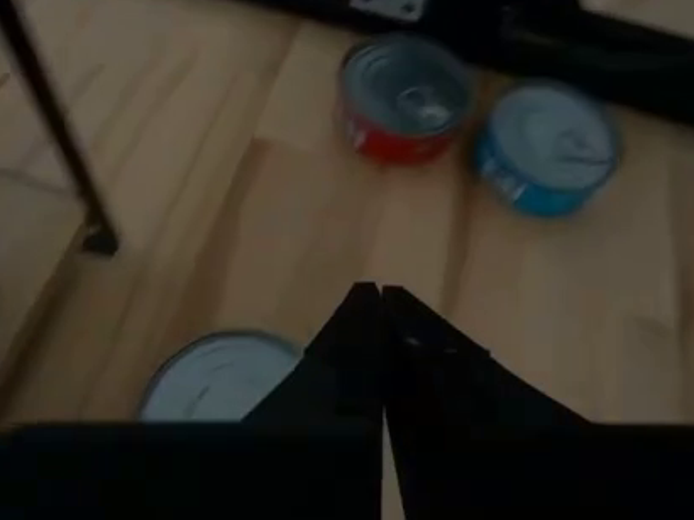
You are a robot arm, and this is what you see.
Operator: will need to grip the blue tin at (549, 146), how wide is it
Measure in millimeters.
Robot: 81 millimeters
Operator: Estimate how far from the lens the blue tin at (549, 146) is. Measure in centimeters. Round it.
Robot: 33 centimeters
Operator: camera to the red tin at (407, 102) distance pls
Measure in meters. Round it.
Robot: 0.34 meters
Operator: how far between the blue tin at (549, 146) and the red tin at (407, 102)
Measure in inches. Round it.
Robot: 4 inches
